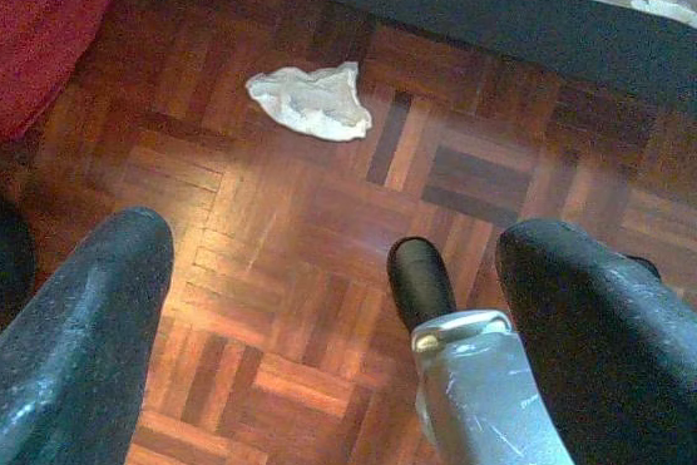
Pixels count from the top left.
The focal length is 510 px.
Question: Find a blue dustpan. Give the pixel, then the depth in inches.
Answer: blue dustpan not found

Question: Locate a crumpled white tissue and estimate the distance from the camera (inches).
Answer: [314, 102], 26.3 inches

